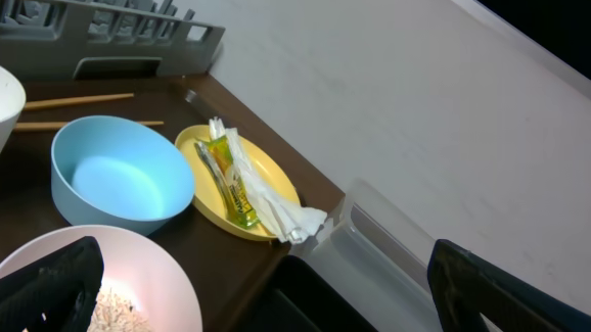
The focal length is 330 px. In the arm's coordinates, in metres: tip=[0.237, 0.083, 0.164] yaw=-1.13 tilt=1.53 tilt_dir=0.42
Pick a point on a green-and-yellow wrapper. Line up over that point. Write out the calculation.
Green-and-yellow wrapper: pixel (225, 183)
Going straight down, the gripper lands: below the picture
Gap right in the picture ≈ 0.041 m
Gap up in the picture ≈ 0.270 m
Picture right, in the arm's axes = (cos(yaw), sin(yaw)) = (cos(-1.13), sin(-1.13)) = (0.427, -0.904)
Picture up, in the arm's axes = (-sin(yaw), cos(yaw)) = (0.904, 0.427)
Move = gap right × picture right + gap up × picture up = 0.041 × (0.427, -0.904) + 0.270 × (0.904, 0.427) = (0.262, 0.078) m
New position = tip + move = (0.237, 0.083) + (0.262, 0.078) = (0.499, 0.161) m
Length of the move = √(0.262² + 0.078²) = 0.273 m
Lined up to begin with (within 0.02 m)? 0.273 ≥ 0.02, so no
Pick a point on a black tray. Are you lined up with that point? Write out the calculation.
Black tray: pixel (315, 306)
Going straight down, the gripper lands: below the picture
Gap right in the picture ≈ 0.160 m
Gap up in the picture ≈ 0.151 m
Picture right, in the arm's axes = (cos(yaw), sin(yaw)) = (cos(-1.13), sin(-1.13)) = (0.427, -0.904)
Picture up, in the arm's axes = (-sin(yaw), cos(yaw)) = (0.904, 0.427)
Move = gap right × picture right + gap up × picture up = 0.160 × (0.427, -0.904) + 0.151 × (0.904, 0.427) = (0.205, -0.080) m
New position = tip + move = (0.237, 0.083) + (0.205, -0.080) = (0.442, 0.003) m
Length of the move = √(0.205² + (-0.080)²) = 0.220 m
Lined up (within 0.02 m)? 0.220 ≥ 0.02, so no
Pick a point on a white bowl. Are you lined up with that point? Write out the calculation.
White bowl: pixel (142, 272)
Going straight down, the gripper lands: below the picture
Gap right in the picture ≈ -0.013 m
Gap up in the picture ≈ 0.100 m
Picture right, in the arm's axes = (cos(yaw), sin(yaw)) = (cos(-1.13), sin(-1.13)) = (0.427, -0.904)
Picture up, in the arm's axes = (-sin(yaw), cos(yaw)) = (0.904, 0.427)
Move = gap right × picture right + gap up × picture up = -0.013 × (0.427, -0.904) + 0.100 × (0.904, 0.427) = (0.085, 0.054) m
New position = tip + move = (0.237, 0.083) + (0.085, 0.054) = (0.322, 0.137) m
Length of the move = √(0.085² + 0.054²) = 0.101 m
Lined up (within 0.02 m)? 0.101 ≥ 0.02, so no
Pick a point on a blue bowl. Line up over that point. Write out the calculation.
Blue bowl: pixel (119, 173)
Going straight down, the gripper lands: below the picture
Gap right in the picture ≈ -0.068 m
Gap up in the picture ≈ 0.207 m
Picture right, in the arm's axes = (cos(yaw), sin(yaw)) = (cos(-1.13), sin(-1.13)) = (0.427, -0.904)
Picture up, in the arm's axes = (-sin(yaw), cos(yaw)) = (0.904, 0.427)
Move = gap right × picture right + gap up × picture up = -0.068 × (0.427, -0.904) + 0.207 × (0.904, 0.427) = (0.158, 0.150) m
New position = tip + move = (0.237, 0.083) + (0.158, 0.150) = (0.395, 0.233) m
Length of the move = √(0.158² + 0.150²) = 0.218 m
Lined up to begin with (within 0.02 m)? 0.218 ≥ 0.02, so no
